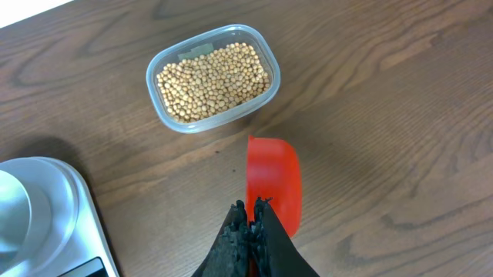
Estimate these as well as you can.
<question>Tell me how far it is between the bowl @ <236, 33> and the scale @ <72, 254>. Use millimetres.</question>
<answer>346 mm</answer>
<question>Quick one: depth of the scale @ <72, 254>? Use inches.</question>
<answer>11.9 in</answer>
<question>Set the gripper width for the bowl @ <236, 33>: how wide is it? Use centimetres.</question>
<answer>15.9 cm</answer>
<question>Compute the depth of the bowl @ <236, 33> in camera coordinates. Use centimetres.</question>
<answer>33.1 cm</answer>
